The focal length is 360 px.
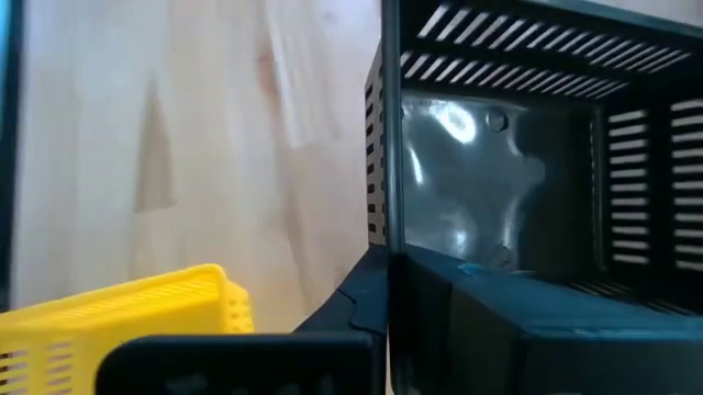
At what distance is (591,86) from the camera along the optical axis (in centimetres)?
19.8

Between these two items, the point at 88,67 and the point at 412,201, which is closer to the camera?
the point at 412,201

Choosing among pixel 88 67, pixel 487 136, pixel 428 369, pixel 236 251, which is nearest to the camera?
pixel 428 369

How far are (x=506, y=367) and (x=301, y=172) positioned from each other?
8.77 inches

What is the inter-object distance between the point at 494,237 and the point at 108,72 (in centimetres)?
33.4

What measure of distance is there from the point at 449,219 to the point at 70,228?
0.918ft

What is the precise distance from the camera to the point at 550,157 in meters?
0.21

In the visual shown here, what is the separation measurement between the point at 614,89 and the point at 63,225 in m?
0.39

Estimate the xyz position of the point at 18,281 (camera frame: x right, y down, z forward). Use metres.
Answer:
(-0.255, 0.062, 0.265)

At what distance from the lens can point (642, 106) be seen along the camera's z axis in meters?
0.20

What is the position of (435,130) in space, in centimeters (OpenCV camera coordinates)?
(4.3, -3.8, 19.4)

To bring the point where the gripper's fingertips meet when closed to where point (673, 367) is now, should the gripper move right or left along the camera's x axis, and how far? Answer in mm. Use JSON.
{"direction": "right", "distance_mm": 21}

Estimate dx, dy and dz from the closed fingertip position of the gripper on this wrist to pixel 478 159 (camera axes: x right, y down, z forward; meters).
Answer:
(0.057, -0.040, 0.089)

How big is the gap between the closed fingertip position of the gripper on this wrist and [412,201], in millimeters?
80

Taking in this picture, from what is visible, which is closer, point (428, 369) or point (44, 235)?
point (428, 369)

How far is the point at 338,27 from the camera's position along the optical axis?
272mm

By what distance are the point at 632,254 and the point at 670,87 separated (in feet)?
0.31

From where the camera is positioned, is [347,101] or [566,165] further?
[347,101]

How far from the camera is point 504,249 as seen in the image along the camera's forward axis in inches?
7.70

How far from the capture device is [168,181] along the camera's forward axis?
0.26 meters

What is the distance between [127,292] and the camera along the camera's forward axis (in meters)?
0.19

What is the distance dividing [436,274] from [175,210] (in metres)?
0.24

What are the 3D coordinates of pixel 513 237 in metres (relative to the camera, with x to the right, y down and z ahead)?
(0.088, 0.022, 0.198)

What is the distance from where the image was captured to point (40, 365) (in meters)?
0.22

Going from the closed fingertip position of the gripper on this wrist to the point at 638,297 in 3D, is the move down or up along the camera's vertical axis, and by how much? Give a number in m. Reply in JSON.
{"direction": "down", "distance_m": 0.032}

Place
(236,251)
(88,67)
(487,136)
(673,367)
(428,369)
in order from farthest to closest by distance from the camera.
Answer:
1. (88,67)
2. (236,251)
3. (487,136)
4. (428,369)
5. (673,367)

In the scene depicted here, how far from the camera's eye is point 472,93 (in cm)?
20.0
